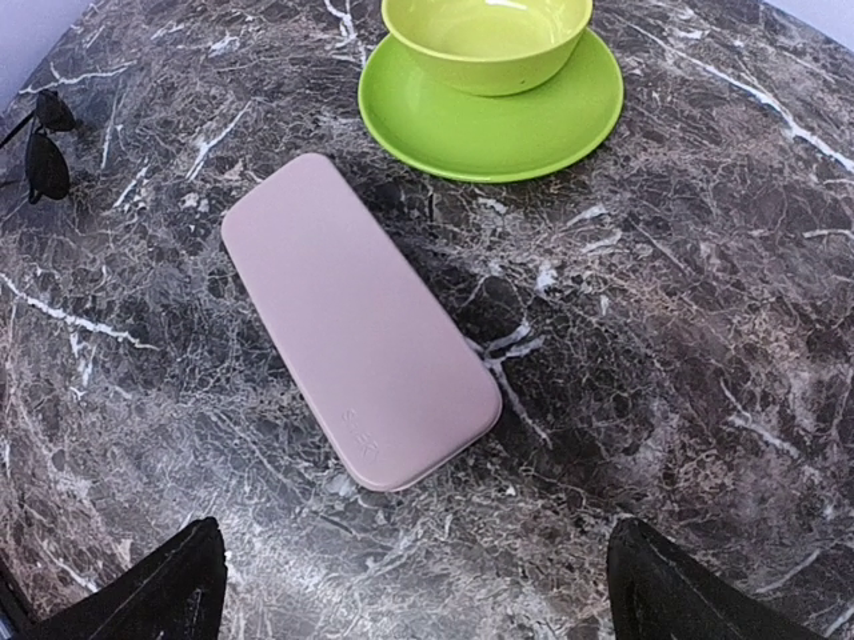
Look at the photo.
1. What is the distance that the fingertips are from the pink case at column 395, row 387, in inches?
approx. 3.5 inches
